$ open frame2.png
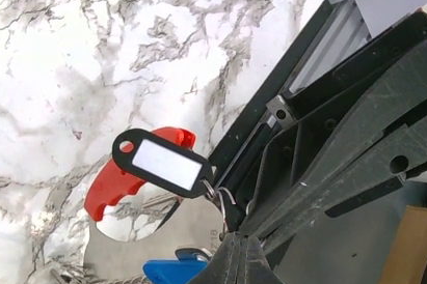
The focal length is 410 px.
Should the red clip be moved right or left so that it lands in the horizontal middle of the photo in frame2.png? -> Right.
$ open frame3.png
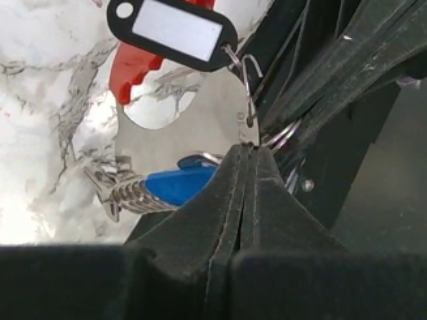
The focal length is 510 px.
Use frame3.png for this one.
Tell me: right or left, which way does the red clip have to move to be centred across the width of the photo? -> Right.
